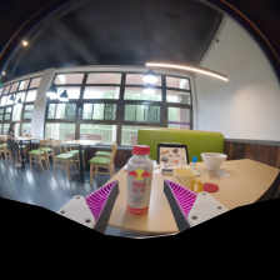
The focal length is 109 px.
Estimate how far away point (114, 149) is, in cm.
197.1
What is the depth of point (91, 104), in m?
3.086
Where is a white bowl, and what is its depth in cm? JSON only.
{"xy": [213, 161], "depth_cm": 57.7}
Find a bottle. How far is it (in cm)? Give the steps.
Location: (139, 183)
Edge pixels: (126, 180), (151, 180)
Size in pixels = 151 − 126 = 25 px
Actual size ≈ 6.1 cm
Depth = focal length × actual size / size in pixels = 109 × 6.1 / 25 = 26.6 cm
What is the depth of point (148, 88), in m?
2.514
